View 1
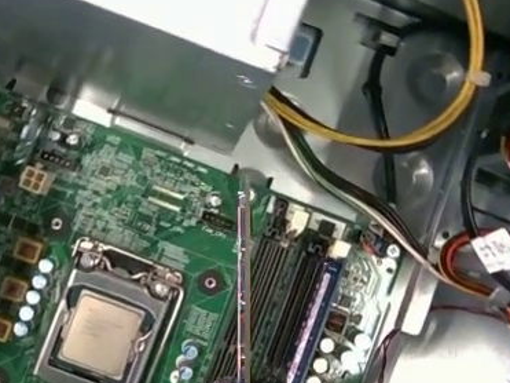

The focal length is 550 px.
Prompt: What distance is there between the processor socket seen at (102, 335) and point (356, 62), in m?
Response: 0.177

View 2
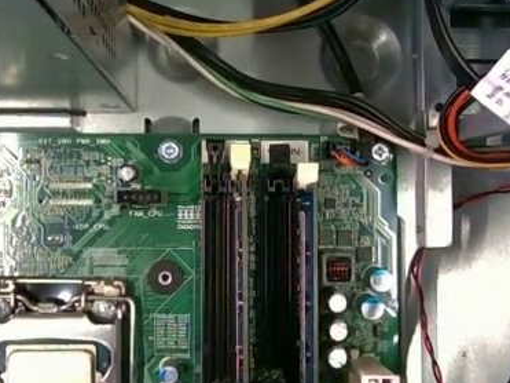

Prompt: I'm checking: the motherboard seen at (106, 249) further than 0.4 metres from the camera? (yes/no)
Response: No.

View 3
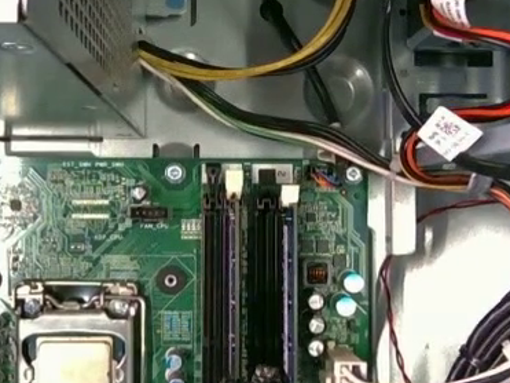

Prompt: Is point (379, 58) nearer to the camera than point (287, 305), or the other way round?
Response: point (287, 305)

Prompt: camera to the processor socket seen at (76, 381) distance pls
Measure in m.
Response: 0.210

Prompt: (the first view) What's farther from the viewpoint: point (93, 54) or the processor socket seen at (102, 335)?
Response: processor socket seen at (102, 335)

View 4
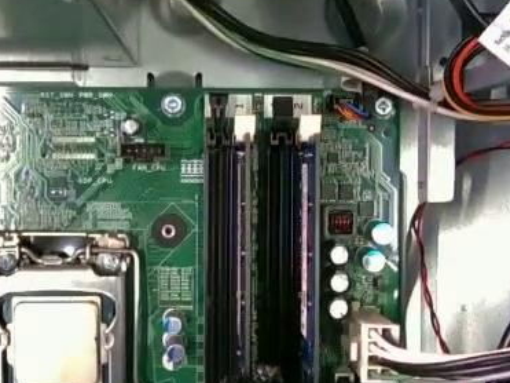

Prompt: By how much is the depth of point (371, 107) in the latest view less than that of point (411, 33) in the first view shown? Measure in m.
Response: 0.087

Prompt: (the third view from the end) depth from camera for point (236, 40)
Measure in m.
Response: 0.201

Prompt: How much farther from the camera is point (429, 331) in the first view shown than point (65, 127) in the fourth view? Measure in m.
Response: 0.091

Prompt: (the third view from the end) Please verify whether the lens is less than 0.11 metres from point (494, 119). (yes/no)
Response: No.

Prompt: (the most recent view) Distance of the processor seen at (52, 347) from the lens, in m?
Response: 0.180

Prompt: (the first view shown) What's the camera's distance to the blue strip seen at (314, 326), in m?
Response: 0.233

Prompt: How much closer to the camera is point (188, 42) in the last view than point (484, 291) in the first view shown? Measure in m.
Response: 0.043

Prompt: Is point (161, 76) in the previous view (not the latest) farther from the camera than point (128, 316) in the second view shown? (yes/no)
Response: Yes.

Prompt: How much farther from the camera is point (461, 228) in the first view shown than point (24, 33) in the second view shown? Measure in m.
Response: 0.166

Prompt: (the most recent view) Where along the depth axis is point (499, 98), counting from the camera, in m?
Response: 0.182

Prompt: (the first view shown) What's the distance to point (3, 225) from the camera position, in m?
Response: 0.240

